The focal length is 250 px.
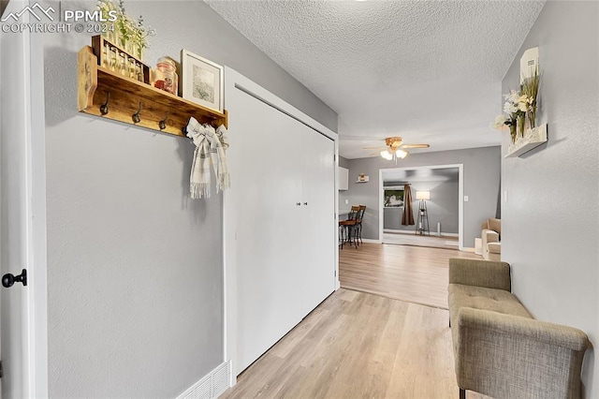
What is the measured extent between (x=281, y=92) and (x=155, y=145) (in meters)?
1.32

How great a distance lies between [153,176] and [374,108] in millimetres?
2845

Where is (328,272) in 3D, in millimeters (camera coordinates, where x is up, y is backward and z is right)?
(-916, -3145, 372)

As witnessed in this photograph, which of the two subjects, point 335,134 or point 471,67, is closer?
point 471,67

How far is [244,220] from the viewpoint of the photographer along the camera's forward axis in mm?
1796

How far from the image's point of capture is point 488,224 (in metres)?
5.27

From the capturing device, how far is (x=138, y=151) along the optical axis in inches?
46.3

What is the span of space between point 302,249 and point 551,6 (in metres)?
2.40

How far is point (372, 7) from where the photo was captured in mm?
1508

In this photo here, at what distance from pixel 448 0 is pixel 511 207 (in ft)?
5.57

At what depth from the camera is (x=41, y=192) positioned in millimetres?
872

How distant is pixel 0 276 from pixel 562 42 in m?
2.94

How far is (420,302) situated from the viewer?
9.63 feet

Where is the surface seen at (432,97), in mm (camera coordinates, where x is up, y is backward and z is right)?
(1189, -2916, 1562)

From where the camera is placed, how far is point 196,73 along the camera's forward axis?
4.53 ft

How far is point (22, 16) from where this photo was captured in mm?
901

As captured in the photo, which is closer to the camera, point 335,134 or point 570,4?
point 570,4

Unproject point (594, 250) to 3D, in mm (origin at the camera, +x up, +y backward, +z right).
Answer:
(-210, -1026, 1217)

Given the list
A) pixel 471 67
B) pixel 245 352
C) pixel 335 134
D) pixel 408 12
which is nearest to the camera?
pixel 408 12

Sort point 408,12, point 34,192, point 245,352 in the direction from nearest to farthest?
point 34,192, point 408,12, point 245,352

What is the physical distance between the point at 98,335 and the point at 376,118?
3728 mm

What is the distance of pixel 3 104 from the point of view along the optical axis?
1075mm

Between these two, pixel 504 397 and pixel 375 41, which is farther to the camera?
pixel 375 41
